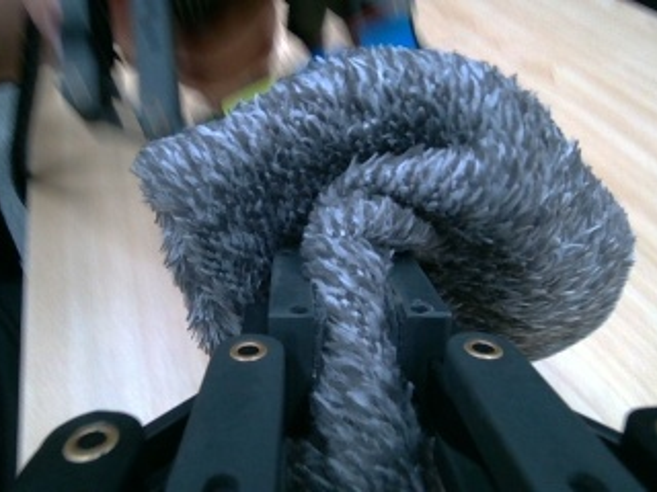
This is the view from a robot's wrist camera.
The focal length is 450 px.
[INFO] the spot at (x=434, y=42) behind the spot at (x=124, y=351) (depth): 21.5cm
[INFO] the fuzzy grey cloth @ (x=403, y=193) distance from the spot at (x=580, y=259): 4.0cm
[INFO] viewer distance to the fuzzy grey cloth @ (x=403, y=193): 8.6cm
